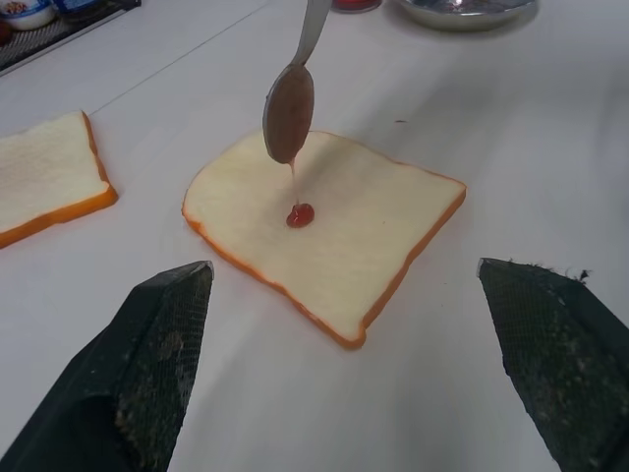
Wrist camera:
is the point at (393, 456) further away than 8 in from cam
No.
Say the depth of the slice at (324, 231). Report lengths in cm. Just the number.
20.0
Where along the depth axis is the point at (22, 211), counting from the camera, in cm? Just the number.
22.9
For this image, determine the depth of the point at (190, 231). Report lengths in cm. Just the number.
22.3
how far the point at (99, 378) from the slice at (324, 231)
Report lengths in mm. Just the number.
150
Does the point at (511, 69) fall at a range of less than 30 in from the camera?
Yes.
